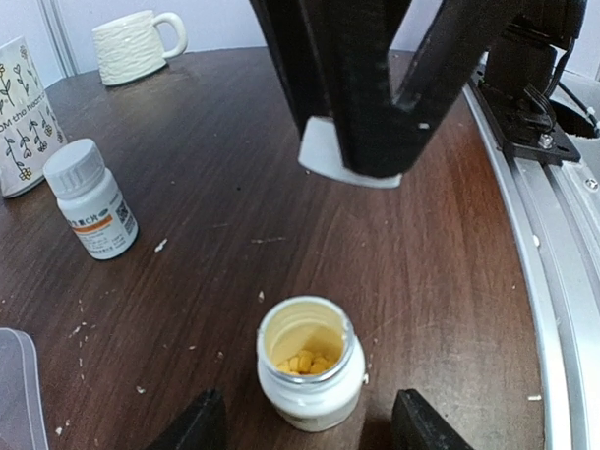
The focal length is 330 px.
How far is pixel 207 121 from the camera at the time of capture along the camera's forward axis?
260 millimetres

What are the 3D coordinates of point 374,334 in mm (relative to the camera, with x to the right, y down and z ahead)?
(29, 42, 121)

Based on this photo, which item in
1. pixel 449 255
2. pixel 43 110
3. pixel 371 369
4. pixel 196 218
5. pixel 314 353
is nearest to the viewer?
pixel 314 353

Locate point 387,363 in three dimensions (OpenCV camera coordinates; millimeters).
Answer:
(32, 51, 112)

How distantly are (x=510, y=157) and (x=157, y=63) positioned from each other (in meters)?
0.43

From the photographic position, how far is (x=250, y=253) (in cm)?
15.5

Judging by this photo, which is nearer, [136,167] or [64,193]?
[64,193]

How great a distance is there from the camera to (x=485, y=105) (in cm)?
24.0

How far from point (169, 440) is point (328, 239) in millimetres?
114

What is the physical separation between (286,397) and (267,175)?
14.5 centimetres

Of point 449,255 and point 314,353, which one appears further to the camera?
point 449,255

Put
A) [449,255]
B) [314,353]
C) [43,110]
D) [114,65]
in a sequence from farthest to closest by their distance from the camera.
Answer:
[114,65] → [43,110] → [449,255] → [314,353]

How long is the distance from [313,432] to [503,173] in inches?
7.35

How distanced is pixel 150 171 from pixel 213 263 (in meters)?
0.10

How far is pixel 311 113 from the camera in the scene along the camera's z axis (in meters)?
0.09

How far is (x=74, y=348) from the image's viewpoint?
121 millimetres

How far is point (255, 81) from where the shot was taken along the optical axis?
0.32 m

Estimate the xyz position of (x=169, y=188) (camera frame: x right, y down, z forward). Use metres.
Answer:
(-0.082, -0.024, 0.198)

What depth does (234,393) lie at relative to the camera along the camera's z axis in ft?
0.35

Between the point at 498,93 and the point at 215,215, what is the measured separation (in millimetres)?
251

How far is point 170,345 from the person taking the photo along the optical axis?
4.84 inches

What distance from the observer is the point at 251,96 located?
0.943 ft
